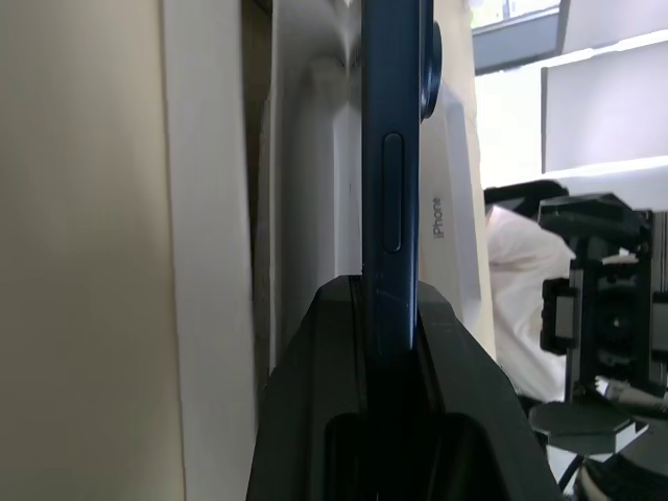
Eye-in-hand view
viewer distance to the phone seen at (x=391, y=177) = 7 cm.
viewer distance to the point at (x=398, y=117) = 7 cm.
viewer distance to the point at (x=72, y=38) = 8 cm.
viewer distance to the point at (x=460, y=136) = 33 cm.
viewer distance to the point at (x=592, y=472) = 30 cm.
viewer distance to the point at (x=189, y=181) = 10 cm.
